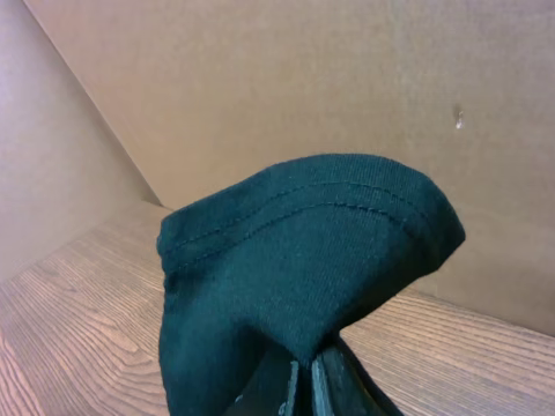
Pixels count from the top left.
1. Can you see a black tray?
no
